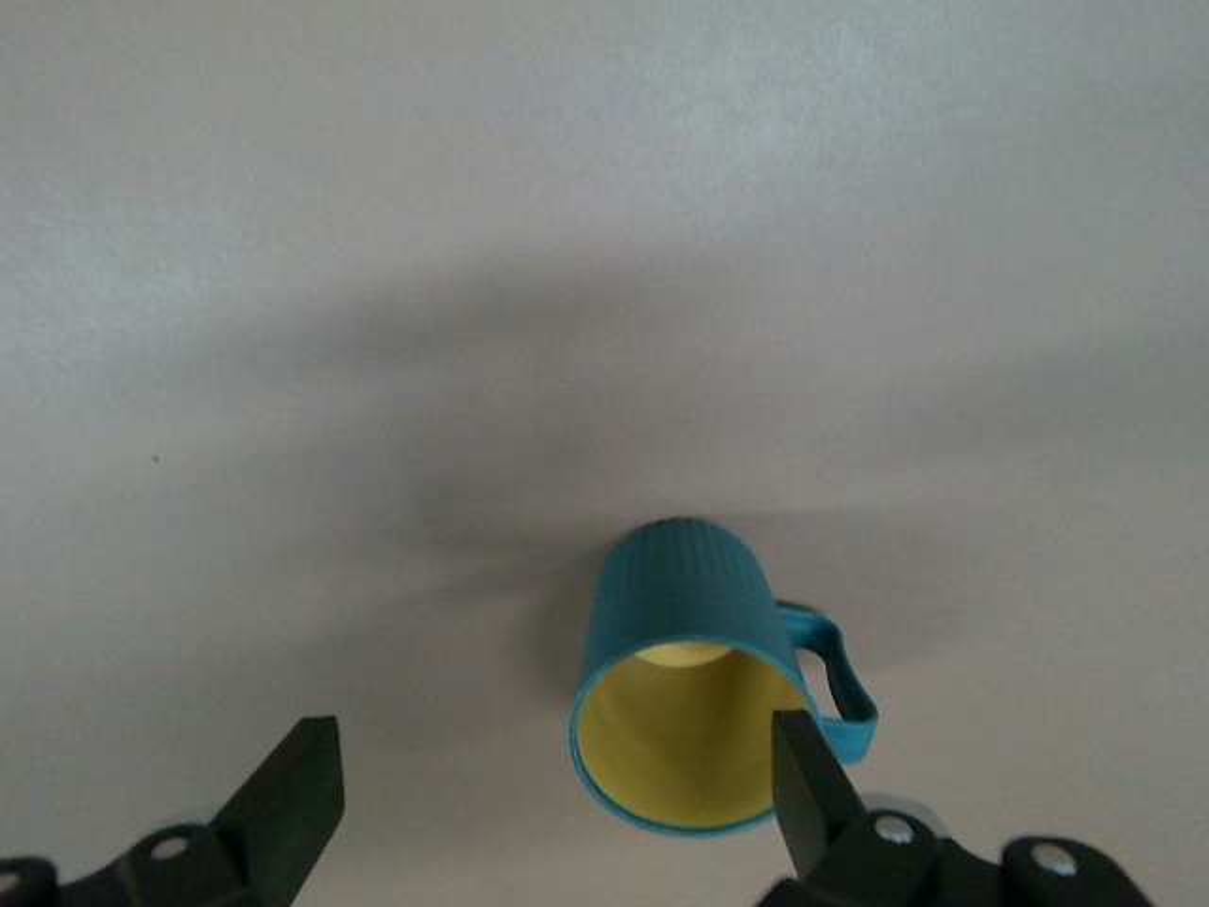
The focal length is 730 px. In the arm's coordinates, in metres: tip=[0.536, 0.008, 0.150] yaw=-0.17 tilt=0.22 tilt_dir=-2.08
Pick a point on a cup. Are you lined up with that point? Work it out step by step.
Cup: at (690, 656)
Going straight down, the gripper lands at: (606, 475)
Error right in the image ≈ 0.038 m
Error up in the image ≈ -0.088 m
Image right, in the arm's axes = (cos(yaw), sin(yaw)) = (cos(-0.17), sin(-0.17)) = (0.986, -0.169)
Image up, in the arm's axes = (-sin(yaw), cos(yaw)) = (0.169, 0.986)
Move = error right * image right + error up * image up = 0.038 * (0.986, -0.169) + (-0.088) * (0.169, 0.986) = (0.023, -0.093) m
New position = tip + move = (0.536, 0.008) + (0.023, -0.093) = (0.559, -0.085) m
Distance to move = sqrt(0.023^2 + (-0.093)^2) = 0.096 m
Lined up (within 0.02 m)? 0.096 >= 0.02, so no
